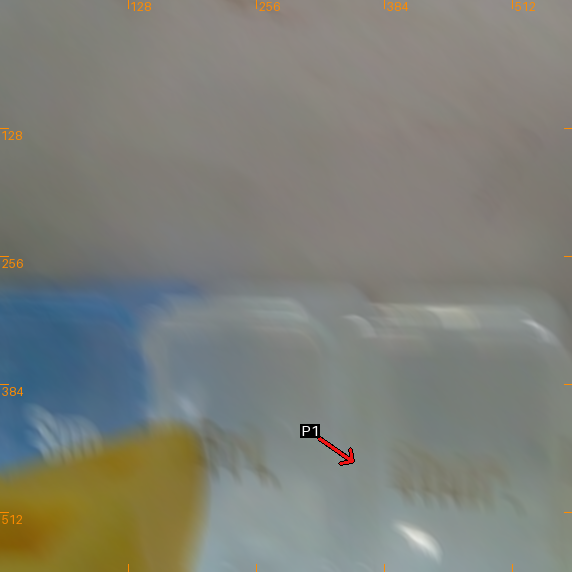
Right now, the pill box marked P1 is 0.7 centimetres from the gripper tips.
